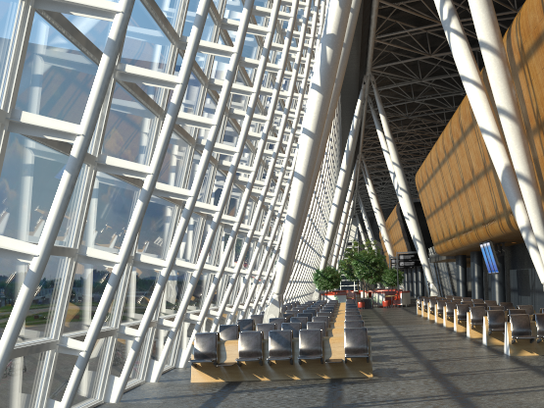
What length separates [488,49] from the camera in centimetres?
2179

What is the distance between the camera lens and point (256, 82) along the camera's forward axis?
15898 millimetres

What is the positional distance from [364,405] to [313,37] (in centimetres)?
1455

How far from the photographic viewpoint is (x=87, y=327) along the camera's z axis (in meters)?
11.7

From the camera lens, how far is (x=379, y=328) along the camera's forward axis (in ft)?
102

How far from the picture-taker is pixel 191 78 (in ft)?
49.1

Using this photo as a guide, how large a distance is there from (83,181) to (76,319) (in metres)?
1.92

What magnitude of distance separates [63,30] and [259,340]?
7926 millimetres

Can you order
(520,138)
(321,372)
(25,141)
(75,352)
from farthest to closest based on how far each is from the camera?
(520,138) → (321,372) → (75,352) → (25,141)

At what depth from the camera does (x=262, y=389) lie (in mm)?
13800

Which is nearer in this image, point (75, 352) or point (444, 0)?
point (75, 352)

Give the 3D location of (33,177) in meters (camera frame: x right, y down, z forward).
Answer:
(-2.40, -0.26, 8.84)

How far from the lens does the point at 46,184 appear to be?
923cm

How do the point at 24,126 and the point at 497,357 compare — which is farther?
the point at 497,357

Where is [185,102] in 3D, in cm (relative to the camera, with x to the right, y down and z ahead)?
(-145, -169, 1487)

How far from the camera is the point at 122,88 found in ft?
36.8

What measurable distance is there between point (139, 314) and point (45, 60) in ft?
22.2

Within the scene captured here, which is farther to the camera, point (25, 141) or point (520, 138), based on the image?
point (520, 138)

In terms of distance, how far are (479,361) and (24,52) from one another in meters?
12.1

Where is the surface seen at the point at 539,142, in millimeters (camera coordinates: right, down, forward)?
(6689, -1520, 21659)

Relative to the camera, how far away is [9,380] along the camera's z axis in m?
9.19

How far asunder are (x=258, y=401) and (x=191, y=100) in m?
5.61

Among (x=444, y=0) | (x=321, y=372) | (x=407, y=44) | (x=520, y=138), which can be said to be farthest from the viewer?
(x=407, y=44)
